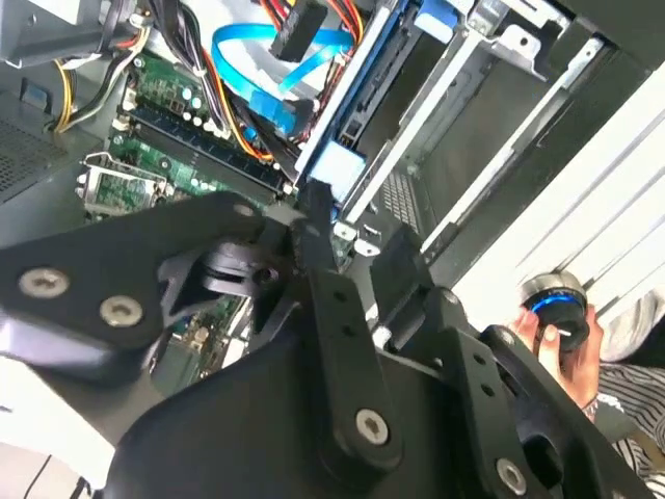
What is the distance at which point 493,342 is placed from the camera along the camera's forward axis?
11.4 cm

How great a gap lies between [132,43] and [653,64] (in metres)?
0.314

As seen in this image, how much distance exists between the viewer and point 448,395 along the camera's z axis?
0.085 meters

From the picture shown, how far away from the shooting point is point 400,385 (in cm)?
8.2

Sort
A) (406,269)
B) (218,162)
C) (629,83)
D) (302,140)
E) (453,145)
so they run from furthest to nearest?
(218,162), (453,145), (302,140), (629,83), (406,269)

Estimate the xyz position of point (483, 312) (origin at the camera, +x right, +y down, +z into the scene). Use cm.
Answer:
(17.2, 7.3, 46.1)

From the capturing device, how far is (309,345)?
0.079 meters

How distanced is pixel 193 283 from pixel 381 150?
140 mm

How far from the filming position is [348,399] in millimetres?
65

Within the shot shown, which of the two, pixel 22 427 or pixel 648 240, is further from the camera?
pixel 648 240

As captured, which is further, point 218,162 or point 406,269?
point 218,162

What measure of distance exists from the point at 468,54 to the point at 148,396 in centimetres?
18.4

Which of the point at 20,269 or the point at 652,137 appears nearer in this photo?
the point at 20,269

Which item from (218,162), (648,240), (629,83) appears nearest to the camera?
(629,83)

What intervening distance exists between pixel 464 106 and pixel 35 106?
36.8cm

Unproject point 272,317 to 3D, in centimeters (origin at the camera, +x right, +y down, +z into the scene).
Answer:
(-1.5, 1.8, 10.4)

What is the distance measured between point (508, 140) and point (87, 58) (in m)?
0.256

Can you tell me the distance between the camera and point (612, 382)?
75.9 cm

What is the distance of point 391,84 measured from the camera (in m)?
0.192

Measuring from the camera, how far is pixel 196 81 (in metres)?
0.329

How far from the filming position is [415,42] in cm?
18.2

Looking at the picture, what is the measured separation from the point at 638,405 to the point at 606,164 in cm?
58.1

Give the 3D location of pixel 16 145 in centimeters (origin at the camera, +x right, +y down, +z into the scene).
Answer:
(-24.1, -7.9, 31.2)
